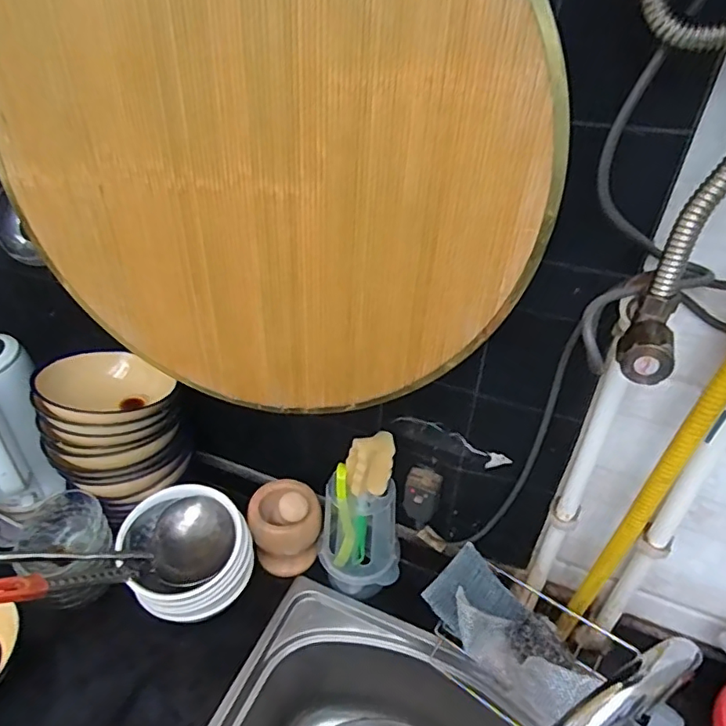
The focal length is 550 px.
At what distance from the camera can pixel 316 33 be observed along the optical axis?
372 mm

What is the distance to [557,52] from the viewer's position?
1.188 feet

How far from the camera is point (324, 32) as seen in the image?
37.1 cm

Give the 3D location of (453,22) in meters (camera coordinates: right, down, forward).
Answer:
(0.054, -0.209, 0.358)

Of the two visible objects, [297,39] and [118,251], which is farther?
[118,251]

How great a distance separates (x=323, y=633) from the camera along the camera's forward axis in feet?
2.371

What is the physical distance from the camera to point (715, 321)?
0.481 metres

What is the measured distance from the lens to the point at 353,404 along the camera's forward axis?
55.7 cm

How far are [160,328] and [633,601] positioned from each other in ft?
2.056

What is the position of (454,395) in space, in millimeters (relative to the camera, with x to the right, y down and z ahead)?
(101, 38, 636)

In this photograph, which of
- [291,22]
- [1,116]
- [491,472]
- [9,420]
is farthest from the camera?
[9,420]

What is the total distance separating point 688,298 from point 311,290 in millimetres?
306

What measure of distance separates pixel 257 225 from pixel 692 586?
0.608m

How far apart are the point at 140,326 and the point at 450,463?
0.398 m

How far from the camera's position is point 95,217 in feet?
1.562

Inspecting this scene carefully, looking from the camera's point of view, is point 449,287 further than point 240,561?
No

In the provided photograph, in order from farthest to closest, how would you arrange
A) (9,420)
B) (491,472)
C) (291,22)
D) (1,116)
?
(9,420)
(491,472)
(1,116)
(291,22)

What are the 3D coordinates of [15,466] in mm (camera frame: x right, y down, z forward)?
(-514, 153, 758)

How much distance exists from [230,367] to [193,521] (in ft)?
0.896

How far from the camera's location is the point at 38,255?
0.533m

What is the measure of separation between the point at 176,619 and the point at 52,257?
0.459m

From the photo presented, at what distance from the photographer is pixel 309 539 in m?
0.753

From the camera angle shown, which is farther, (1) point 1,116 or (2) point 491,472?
(2) point 491,472
